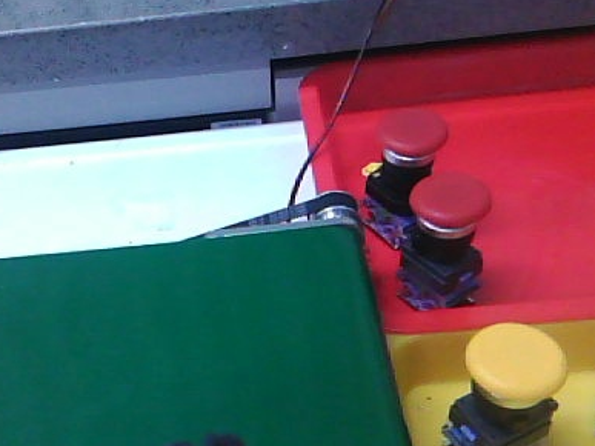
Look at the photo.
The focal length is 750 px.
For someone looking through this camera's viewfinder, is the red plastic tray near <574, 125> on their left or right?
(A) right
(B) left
(A) right
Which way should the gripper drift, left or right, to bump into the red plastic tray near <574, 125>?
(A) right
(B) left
(A) right
